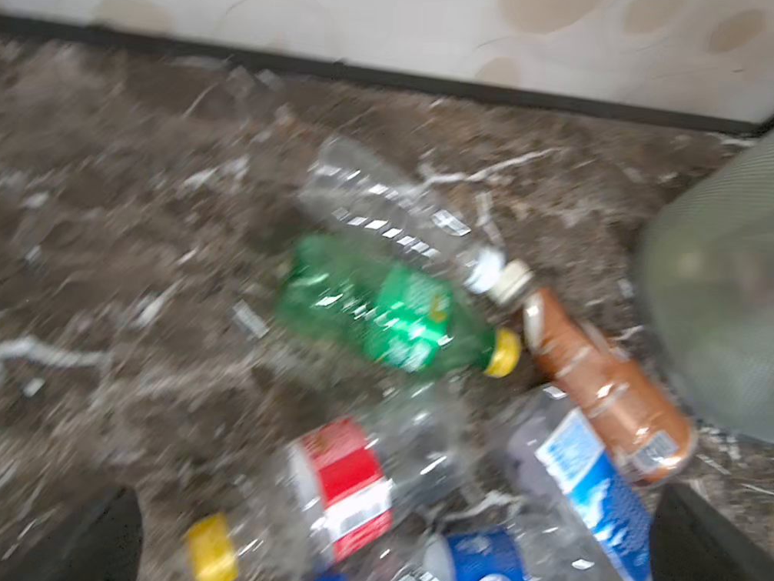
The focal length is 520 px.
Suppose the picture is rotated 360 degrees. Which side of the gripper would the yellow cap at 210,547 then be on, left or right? left
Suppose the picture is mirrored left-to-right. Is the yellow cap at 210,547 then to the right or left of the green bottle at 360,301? right
